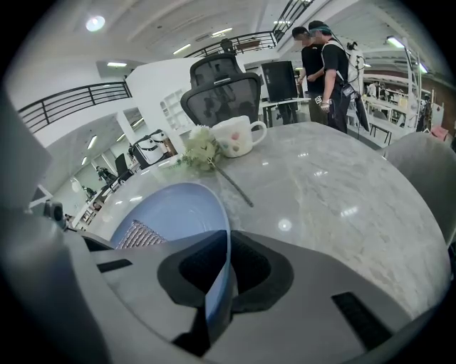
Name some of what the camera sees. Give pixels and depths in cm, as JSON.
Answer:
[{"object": "scrubber", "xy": [140, 235], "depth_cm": 9.5}]

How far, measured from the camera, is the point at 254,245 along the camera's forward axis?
0.256ft

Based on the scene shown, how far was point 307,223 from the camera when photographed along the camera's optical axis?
4.13 inches

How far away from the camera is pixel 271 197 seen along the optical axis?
0.15 metres

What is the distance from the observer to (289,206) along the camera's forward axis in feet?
0.43

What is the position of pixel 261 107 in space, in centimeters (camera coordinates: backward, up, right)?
(-114.2, 84.5, 38.9)

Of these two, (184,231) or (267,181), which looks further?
(267,181)

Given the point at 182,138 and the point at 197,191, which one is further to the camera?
the point at 182,138

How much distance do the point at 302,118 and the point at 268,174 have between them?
1644 mm

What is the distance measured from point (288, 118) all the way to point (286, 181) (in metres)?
1.49

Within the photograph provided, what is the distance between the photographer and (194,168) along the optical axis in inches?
12.58

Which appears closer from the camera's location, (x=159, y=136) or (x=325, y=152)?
(x=325, y=152)

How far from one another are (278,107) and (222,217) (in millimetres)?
1492

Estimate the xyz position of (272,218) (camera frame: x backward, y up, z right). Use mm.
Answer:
(-128, -51, 55)

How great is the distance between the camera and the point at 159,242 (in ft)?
0.37

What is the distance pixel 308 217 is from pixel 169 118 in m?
4.03

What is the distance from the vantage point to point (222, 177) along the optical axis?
23.3 centimetres

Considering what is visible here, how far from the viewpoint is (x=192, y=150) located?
0.29 m
